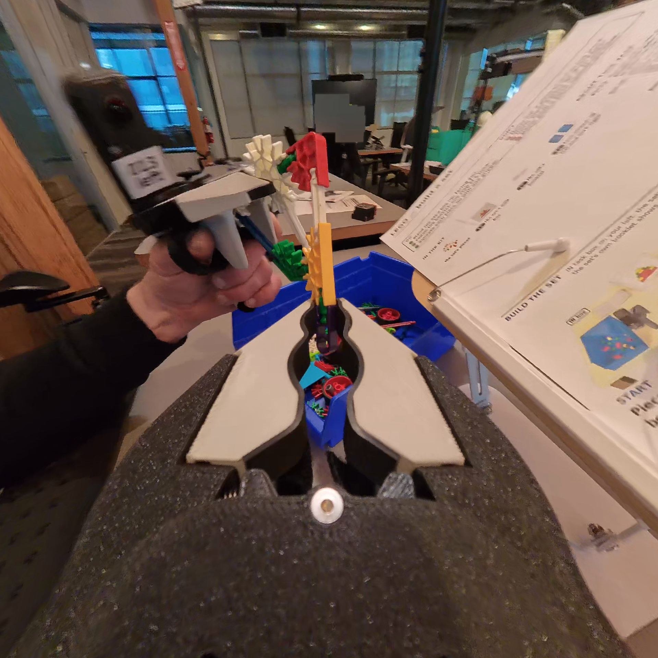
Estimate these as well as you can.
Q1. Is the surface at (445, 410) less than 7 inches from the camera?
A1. yep

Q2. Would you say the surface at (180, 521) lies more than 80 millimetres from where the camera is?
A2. nope

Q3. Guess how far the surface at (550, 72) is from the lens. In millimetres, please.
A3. 277 millimetres

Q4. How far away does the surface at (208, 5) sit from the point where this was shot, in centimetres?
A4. 459.6 centimetres

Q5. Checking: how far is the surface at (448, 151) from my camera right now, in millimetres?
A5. 2689 millimetres

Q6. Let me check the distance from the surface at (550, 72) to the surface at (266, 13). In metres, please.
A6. 7.104 metres

